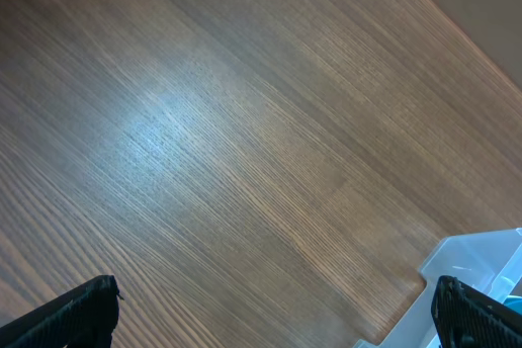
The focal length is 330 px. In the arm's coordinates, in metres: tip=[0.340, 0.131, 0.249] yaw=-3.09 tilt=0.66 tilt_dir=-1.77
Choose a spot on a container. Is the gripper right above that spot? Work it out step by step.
Container: pixel (507, 267)
Where the gripper would land: (231, 251)
Error right in the picture ≈ 0.210 m
Error up in the picture ≈ -0.008 m
Picture right, in the arm's axes = (cos(yaw), sin(yaw)) = (cos(-3.09), sin(-3.09)) = (-0.999, -0.052)
Picture up, in the arm's axes = (-sin(yaw), cos(yaw)) = (0.052, -0.999)
Move = error right · picture right + error up · picture up = 0.210 · (-0.999, -0.052) + (-0.008) · (0.052, -0.999) = (-0.210, -0.003) m
Target = tip + move = (0.340, 0.131) + (-0.210, -0.003) = (0.130, 0.128) m
Distance to move = √((-0.210)² + (-0.003)²) = 0.210 m
Lined up (within 0.02 m)? 0.210 ≥ 0.02, so no
